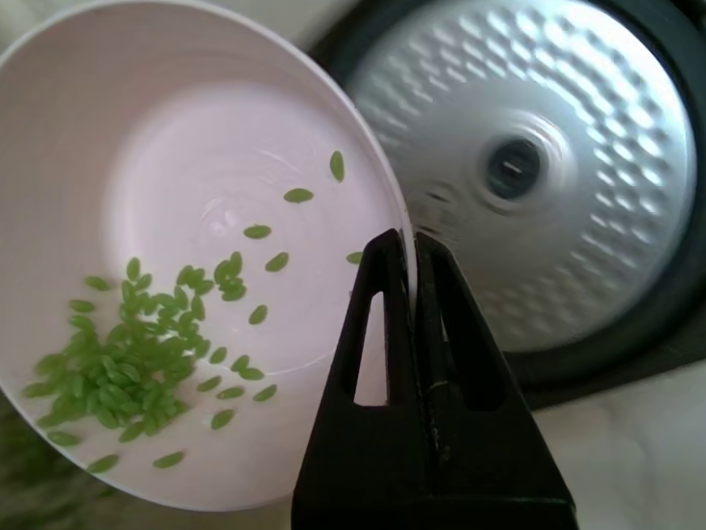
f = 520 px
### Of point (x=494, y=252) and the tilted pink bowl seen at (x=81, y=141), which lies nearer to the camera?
tilted pink bowl seen at (x=81, y=141)

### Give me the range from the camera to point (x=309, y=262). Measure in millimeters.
172

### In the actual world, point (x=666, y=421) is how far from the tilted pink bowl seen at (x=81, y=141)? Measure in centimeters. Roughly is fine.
47

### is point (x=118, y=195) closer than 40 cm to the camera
Yep.

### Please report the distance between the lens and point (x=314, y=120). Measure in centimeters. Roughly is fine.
16

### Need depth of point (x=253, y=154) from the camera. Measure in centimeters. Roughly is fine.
17

